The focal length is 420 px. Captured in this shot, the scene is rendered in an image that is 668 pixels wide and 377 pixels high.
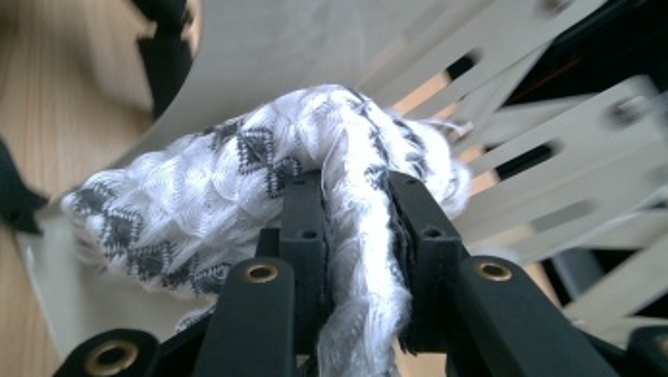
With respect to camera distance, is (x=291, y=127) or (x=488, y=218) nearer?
(x=291, y=127)

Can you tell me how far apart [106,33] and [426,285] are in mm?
190

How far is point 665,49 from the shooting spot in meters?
1.577

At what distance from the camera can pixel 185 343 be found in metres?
0.065

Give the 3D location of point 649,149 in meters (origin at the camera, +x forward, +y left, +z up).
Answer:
(0.140, -0.103, 0.013)

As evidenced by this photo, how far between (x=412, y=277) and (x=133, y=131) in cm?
14.9

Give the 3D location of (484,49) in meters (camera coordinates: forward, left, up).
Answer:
(0.165, -0.059, 0.055)

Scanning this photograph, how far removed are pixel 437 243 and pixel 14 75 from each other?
0.167 meters

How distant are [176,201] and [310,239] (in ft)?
0.139

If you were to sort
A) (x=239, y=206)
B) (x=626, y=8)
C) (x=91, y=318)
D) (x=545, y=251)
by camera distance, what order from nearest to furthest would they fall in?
(x=239, y=206), (x=91, y=318), (x=545, y=251), (x=626, y=8)

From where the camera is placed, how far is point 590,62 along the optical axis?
1712 mm

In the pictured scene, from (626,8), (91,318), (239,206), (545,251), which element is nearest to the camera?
(239,206)

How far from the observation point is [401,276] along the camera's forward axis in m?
0.079

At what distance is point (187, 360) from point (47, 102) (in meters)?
0.141

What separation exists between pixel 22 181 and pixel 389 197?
105 mm

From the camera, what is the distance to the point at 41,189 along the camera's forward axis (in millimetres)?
142

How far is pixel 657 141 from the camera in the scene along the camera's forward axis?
0.456 feet

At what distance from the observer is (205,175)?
0.334ft

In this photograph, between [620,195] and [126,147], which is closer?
[620,195]

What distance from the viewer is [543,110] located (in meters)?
0.159

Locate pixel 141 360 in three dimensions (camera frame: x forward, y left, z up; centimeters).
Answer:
(5.5, 2.6, -2.3)

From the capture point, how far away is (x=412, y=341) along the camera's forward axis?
0.259ft
